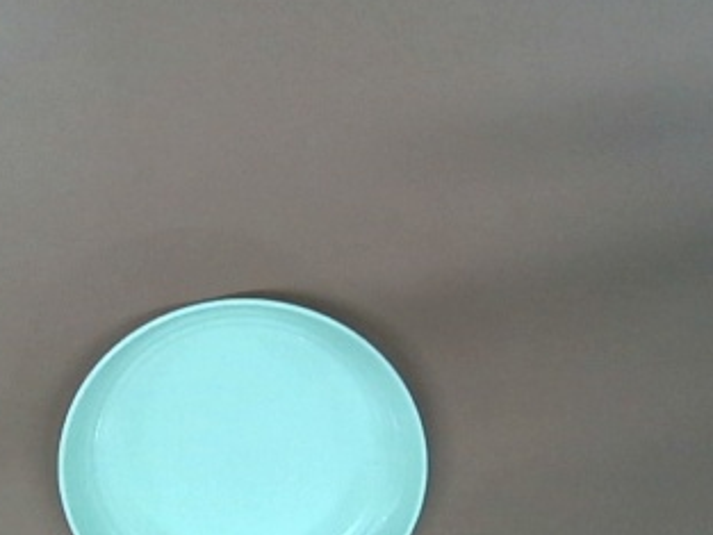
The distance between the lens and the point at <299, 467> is 496 mm.
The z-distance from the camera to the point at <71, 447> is 457 mm.
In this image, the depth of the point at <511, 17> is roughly 451 mm.
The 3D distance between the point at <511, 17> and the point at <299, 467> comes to 266 mm.
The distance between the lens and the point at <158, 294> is 465 mm.
